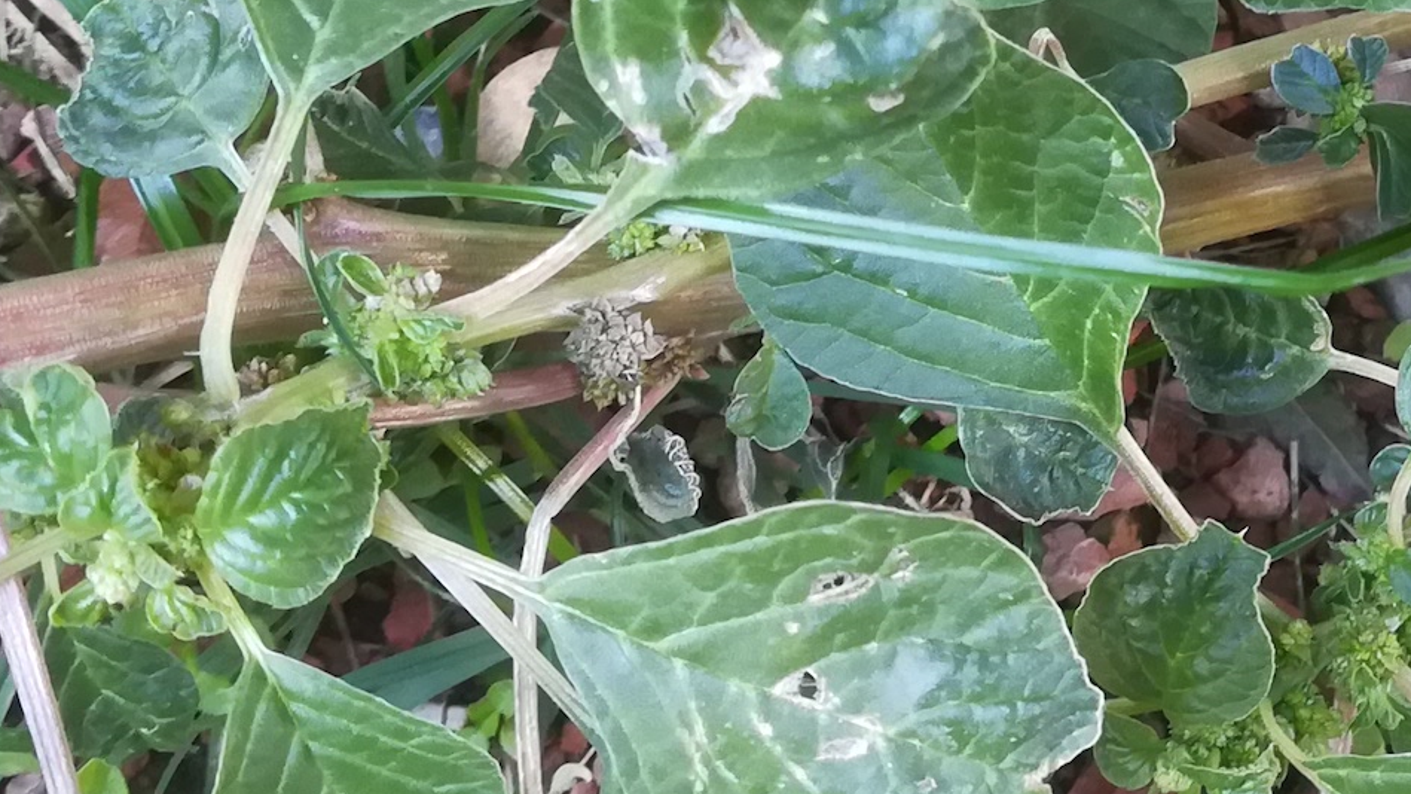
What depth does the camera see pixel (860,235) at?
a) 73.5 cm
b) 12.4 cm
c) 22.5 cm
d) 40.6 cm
c
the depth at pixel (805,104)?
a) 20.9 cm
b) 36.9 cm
a
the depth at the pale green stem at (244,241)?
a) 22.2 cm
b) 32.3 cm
a
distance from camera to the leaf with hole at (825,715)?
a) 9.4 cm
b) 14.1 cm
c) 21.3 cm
c
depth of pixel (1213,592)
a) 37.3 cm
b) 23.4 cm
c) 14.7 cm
b
